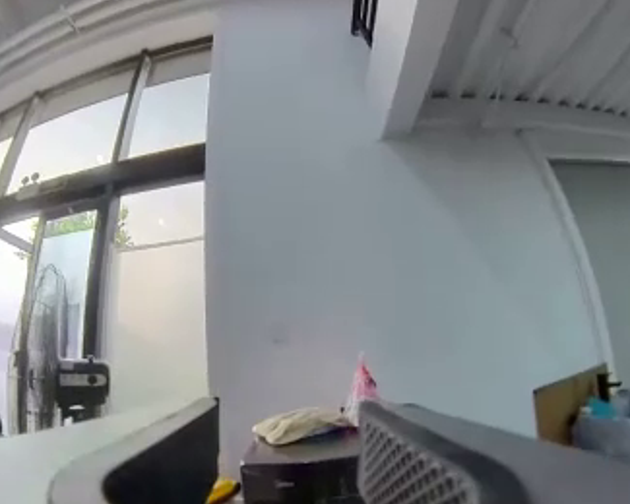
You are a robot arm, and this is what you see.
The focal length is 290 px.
(1) What distance is the surface at x=508, y=119 from the camera at? Answer in feet.
Solution: 6.0
(2) camera to the surface at x=239, y=20 longer than camera to the surface at x=24, y=363? Reply YES or NO.
Solution: YES
(3) What's the depth to the surface at x=148, y=8? Answer in feet.
Solution: 7.6
(4) Tell me how far into the scene the surface at x=489, y=123 sits, measured from the camera. Answer in feet.
Solution: 5.9
(5) Along the viewing direction, how far away is the surface at x=452, y=84? Answer in feet.
Solution: 5.8
(6) Estimate how far from the lens the surface at x=202, y=148 is. Answer in feet.
Solution: 6.8
